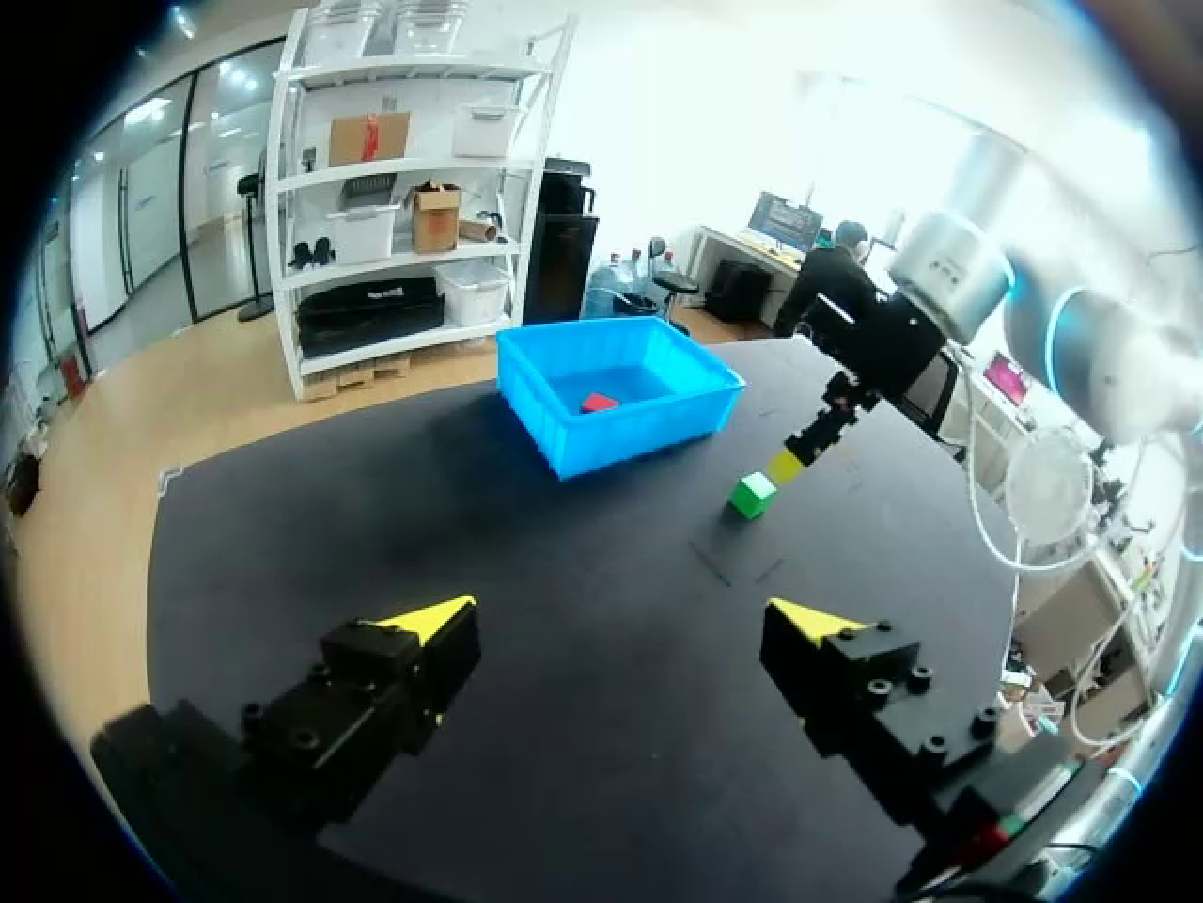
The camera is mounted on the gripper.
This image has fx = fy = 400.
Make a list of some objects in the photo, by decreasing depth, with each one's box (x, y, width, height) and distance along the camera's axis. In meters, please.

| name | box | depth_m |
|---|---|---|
| white desk | [686, 226, 117, 101] | 2.524 |
| computer monitor | [748, 192, 73, 60] | 2.201 |
| white metal shelf | [299, 316, 212, 60] | 1.582 |
| clear plastic storage box | [434, 260, 75, 65] | 1.520 |
| black bag | [297, 277, 148, 79] | 1.255 |
| white metal shelf | [282, 235, 241, 55] | 1.184 |
| brown cardboard box | [406, 181, 55, 71] | 1.109 |
| blue plastic bin | [496, 318, 248, 162] | 0.500 |
| green cube | [729, 472, 47, 47] | 0.350 |

